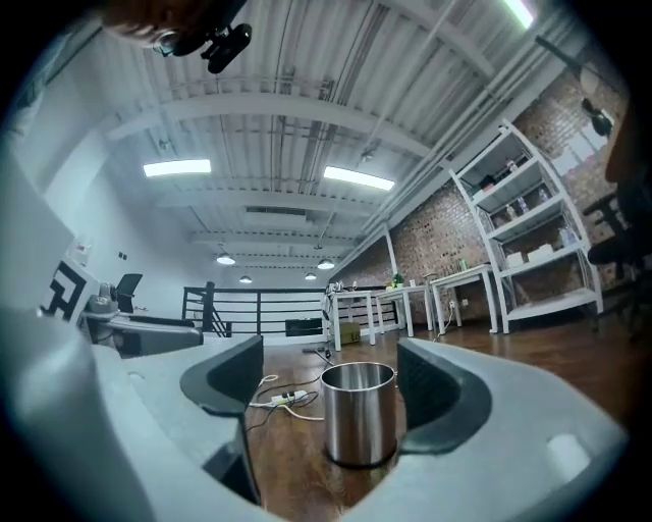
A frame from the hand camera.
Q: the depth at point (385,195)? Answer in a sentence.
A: It's 3.34m away.
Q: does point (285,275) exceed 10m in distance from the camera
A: nope
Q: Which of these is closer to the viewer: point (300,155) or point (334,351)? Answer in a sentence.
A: Point (334,351) sits closer.
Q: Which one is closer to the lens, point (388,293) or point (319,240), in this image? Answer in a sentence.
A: That would be point (388,293).
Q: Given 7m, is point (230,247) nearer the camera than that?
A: yep
